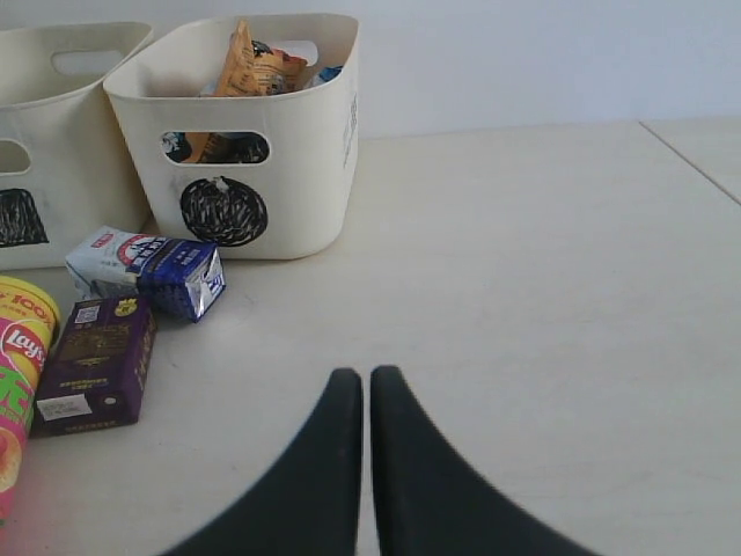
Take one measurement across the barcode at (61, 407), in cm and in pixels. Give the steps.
Real size ≈ 2.6 cm
Edges: (40, 411), (88, 404)
Size in pixels = √((88 - 40)² + (411 - 404)²) = 49 px
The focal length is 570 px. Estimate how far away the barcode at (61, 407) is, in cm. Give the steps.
Distance from the camera = focal length · real size / size in pixels = 570 · 2.6 / 49 = 30.2 cm
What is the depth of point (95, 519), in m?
0.296
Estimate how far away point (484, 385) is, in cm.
35.9
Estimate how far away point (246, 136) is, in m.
0.442
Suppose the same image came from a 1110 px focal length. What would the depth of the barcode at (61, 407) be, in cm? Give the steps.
Distance from the camera = focal length · real size / size in pixels = 1110 · 2.6 / 49 = 58.9 cm
